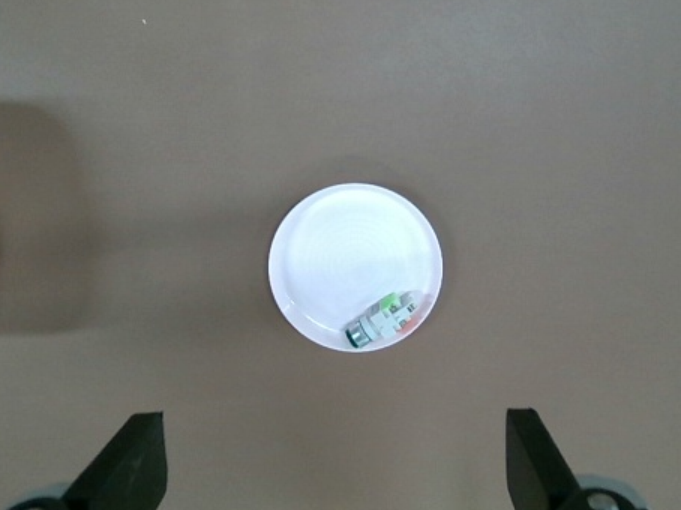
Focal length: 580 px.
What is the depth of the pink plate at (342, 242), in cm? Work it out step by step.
True size ≈ 18.5 cm
Edges: (267, 267), (441, 267)
Apparent size = 441 - 267 = 174 px
Distance = focal length * true size / apparent size = 580 * 18.5 / 174 = 61.7 cm
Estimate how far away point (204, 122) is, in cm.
60.5
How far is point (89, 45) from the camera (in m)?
0.592
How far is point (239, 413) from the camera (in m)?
0.660
